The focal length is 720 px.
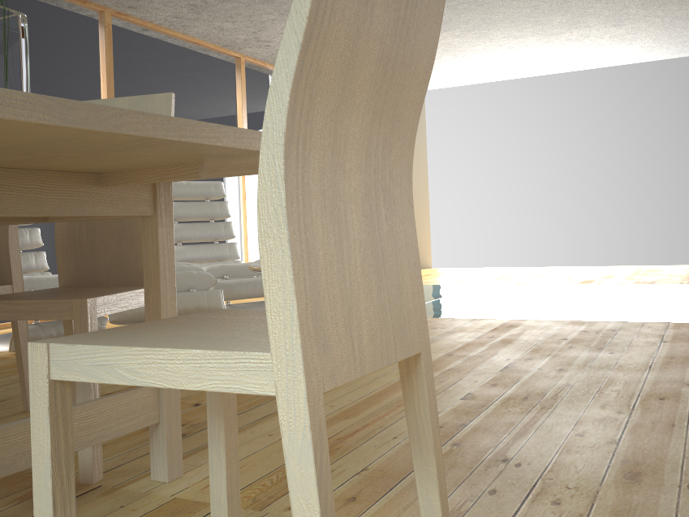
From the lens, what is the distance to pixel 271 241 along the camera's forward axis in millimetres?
829

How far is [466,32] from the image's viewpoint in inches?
270

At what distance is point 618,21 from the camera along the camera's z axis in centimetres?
669

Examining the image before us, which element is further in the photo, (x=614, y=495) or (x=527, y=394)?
(x=527, y=394)

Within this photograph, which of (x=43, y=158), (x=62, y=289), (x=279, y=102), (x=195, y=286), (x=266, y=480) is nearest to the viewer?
(x=279, y=102)

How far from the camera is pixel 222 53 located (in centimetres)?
716

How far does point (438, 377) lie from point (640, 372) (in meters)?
0.75

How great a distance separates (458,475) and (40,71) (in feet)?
15.3

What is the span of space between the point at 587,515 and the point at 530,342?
2103 millimetres

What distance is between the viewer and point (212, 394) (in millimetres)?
1326

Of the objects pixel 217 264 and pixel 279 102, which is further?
pixel 217 264

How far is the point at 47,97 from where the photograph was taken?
34.5 inches

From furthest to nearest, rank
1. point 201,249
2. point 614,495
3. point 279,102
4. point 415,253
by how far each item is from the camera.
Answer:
point 201,249
point 614,495
point 415,253
point 279,102

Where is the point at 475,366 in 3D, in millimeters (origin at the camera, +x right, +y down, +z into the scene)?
(532, 438, 2948)

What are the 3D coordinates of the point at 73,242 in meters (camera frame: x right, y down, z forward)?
(-0.81, -0.05, 2.17)

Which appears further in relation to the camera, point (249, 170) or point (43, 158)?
point (249, 170)

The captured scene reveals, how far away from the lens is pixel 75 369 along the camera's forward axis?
3.21 ft

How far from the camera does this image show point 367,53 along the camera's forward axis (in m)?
0.92

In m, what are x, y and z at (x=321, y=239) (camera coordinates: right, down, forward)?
(-0.03, -0.02, 0.88)

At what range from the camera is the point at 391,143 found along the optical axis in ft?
3.43

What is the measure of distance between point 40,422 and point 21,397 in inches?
75.7

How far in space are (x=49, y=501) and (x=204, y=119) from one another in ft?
20.3

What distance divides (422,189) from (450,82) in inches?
59.2
